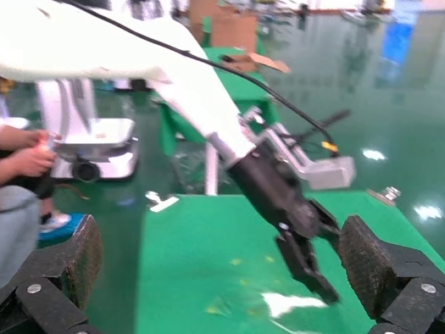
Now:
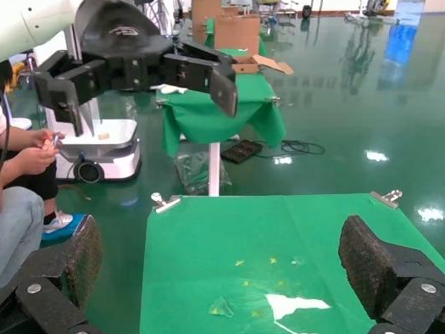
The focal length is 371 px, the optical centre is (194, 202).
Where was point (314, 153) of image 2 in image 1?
[312, 151]
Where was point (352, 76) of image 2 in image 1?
[349, 75]
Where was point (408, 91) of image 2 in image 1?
[405, 90]
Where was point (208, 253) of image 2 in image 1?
[205, 252]
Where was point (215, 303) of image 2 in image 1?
[212, 301]
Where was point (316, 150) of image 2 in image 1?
[313, 148]
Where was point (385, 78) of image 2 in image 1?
[382, 76]
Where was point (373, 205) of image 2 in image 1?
[370, 203]
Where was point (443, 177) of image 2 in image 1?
[440, 175]
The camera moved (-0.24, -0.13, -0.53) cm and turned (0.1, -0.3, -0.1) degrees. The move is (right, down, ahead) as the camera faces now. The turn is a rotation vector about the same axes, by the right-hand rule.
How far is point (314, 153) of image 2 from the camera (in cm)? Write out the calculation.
Same point in image 1: (312, 151)
Lens distortion: small
Corrected for the turn = (312, 151) rotated by (-0.1, 0.3, 0.1) degrees = (314, 152)
Disparity in y = 152 - 153 = -1 px, too small to triangulate
Depth ≈ 218.6 cm
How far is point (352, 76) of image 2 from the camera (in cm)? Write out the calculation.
Same point in image 1: (349, 75)
Lens distortion: small
Corrected for the turn = (349, 75) rotated by (-0.1, 0.3, 0.1) degrees = (351, 76)
Disparity in x = 351 - 352 = -1 px, too small to triangulate
Depth ≈ 323.9 cm
